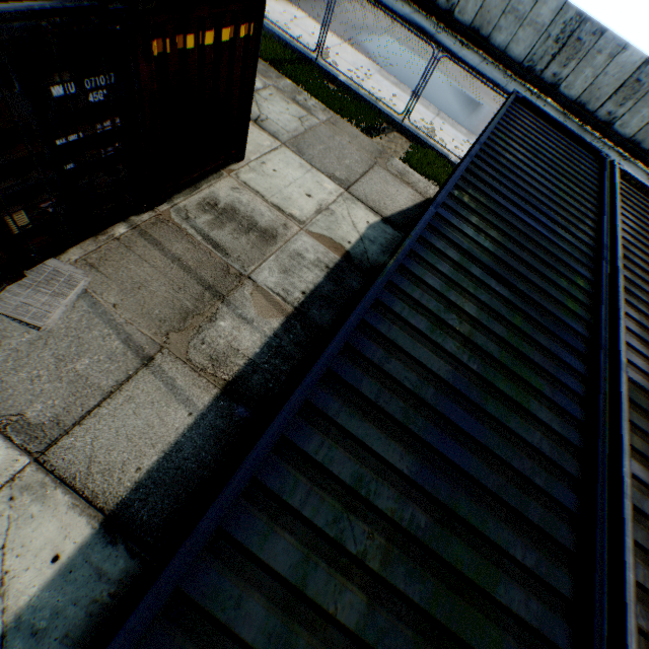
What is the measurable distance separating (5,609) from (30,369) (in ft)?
8.50

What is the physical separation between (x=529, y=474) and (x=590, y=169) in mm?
7112

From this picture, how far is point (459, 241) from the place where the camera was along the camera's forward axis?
3857 mm

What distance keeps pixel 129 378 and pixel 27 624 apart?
8.64ft

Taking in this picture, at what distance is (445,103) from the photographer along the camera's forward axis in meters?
14.1

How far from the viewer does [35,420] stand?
406 cm

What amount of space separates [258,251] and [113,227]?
8.30 feet

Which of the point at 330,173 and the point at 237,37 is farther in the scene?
the point at 330,173

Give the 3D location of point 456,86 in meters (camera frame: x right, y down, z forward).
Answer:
(6.37, -11.45, 15.62)

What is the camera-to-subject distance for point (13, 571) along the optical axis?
3398mm

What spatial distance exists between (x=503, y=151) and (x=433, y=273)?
3.80 metres

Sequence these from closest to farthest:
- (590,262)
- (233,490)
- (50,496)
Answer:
(233,490) → (50,496) → (590,262)

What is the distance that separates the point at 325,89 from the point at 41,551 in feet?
42.6

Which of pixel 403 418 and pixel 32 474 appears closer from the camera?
pixel 403 418

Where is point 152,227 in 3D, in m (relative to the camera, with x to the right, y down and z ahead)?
(-3.17, -1.78, 5.98)

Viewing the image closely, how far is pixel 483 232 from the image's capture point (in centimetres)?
416

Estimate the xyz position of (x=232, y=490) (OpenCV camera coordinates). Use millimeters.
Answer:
(-504, 911, 1783)

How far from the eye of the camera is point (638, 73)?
16.6 metres

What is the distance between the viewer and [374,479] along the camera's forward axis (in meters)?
2.18

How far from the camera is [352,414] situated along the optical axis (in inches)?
92.5

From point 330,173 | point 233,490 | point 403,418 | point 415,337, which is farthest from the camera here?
point 330,173

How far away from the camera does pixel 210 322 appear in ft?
17.9

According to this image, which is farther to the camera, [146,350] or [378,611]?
[146,350]
